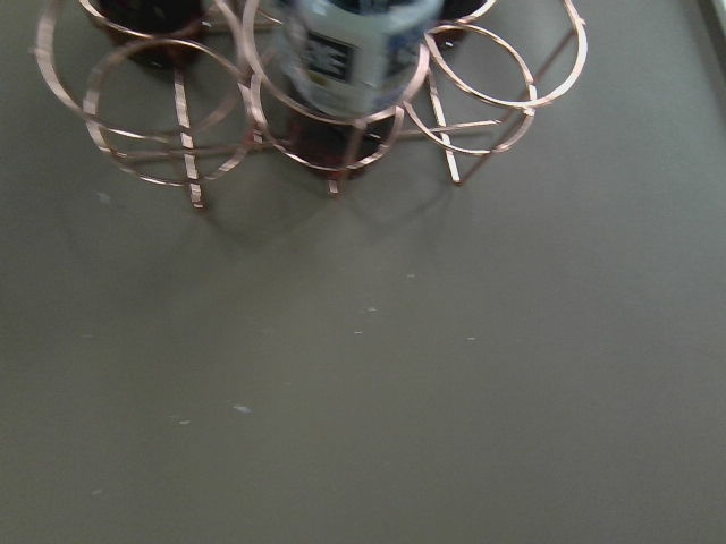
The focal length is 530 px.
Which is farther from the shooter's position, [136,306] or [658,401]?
[658,401]

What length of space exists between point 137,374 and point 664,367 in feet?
1.172

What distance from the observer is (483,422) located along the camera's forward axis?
34.9cm

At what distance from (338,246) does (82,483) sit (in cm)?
20.7

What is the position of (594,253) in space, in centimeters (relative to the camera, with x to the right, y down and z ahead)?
(16.9, -1.6, 38.5)

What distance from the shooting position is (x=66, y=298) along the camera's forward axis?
319mm

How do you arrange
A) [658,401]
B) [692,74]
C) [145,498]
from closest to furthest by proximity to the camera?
1. [145,498]
2. [658,401]
3. [692,74]

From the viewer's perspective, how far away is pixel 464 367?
0.353 m

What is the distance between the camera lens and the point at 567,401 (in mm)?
361

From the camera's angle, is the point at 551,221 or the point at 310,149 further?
the point at 551,221

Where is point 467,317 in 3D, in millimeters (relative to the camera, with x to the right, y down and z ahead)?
(71, 29, 360)

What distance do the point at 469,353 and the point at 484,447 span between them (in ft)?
0.202

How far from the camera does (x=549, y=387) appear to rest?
361 mm

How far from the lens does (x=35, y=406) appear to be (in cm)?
30.5

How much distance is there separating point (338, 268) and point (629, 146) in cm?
24.8

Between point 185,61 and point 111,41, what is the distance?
5.2cm

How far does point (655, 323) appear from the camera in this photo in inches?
15.10

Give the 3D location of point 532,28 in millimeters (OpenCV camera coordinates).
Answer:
(132, -193, 412)

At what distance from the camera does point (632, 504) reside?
0.356 m

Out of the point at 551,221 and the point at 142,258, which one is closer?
the point at 142,258

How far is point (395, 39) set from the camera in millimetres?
190

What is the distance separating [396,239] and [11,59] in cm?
27.6

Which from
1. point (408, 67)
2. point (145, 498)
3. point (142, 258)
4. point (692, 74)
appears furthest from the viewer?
point (692, 74)
